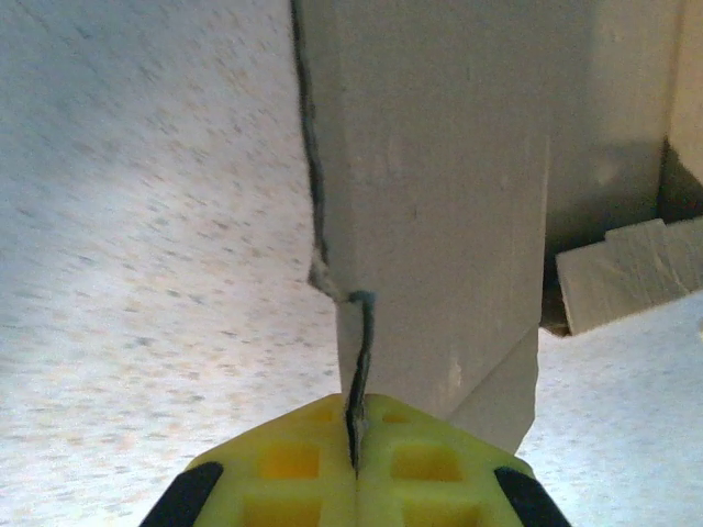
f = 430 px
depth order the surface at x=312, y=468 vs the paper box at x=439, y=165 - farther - the paper box at x=439, y=165
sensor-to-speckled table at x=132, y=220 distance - 7.9in
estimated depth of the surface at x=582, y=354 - 12.6in
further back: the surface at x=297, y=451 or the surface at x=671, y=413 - the surface at x=671, y=413
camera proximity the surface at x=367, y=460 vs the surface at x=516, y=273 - the surface at x=367, y=460
